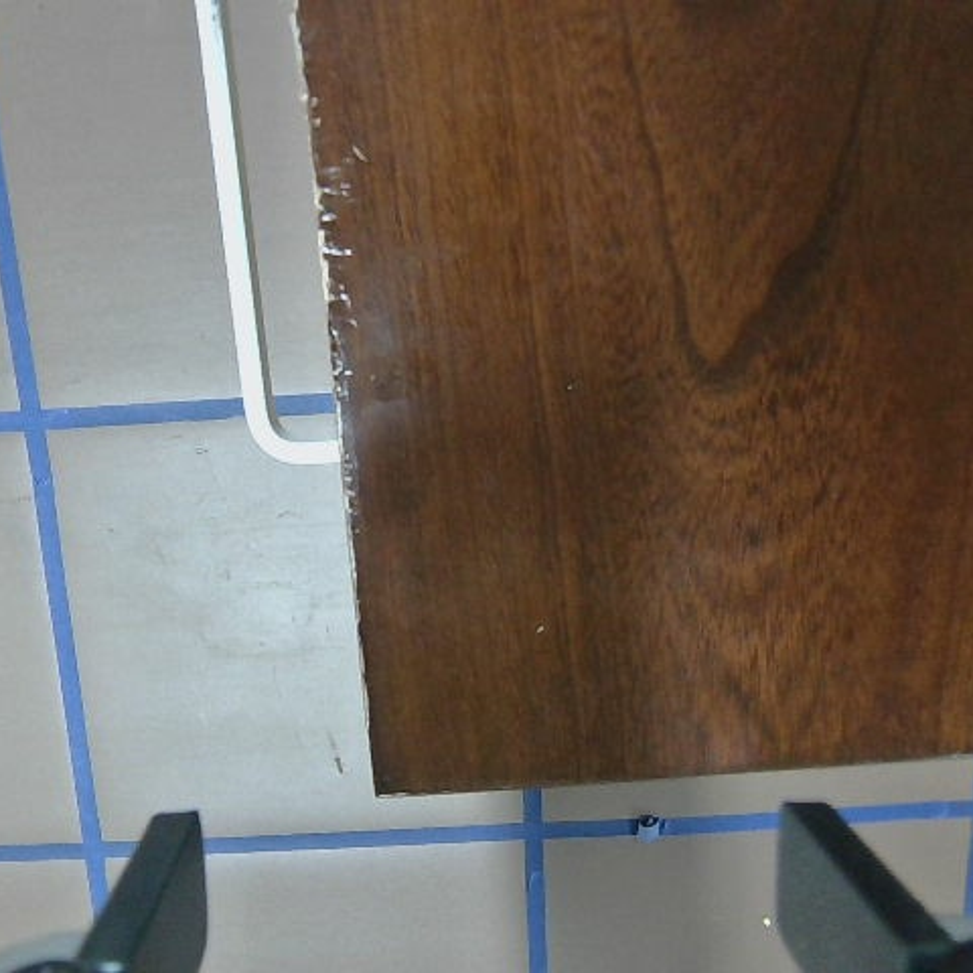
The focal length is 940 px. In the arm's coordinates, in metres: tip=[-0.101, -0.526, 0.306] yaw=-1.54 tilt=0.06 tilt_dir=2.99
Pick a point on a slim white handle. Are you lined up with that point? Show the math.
Slim white handle: pixel (217, 82)
Where the gripper would land: (461, 628)
Gap right in the picture ≈ -0.070 m
Gap up in the picture ≈ 0.159 m
Picture right, in the arm's axes = (cos(yaw), sin(yaw)) = (cos(-1.54), sin(-1.54)) = (0.031, -1.000)
Picture up, in the arm's axes = (-sin(yaw), cos(yaw)) = (1.000, 0.031)
Move = gap right × picture right + gap up × picture up = -0.070 × (0.031, -1.000) + 0.159 × (1.000, 0.031) = (0.157, 0.075) m
Target = tip + move = (-0.101, -0.526) + (0.157, 0.075) = (0.056, -0.451) m
Distance to move = √(0.157² + 0.075²) = 0.174 m
Lined up (within 0.02 m)? 0.174 ≥ 0.02, so no
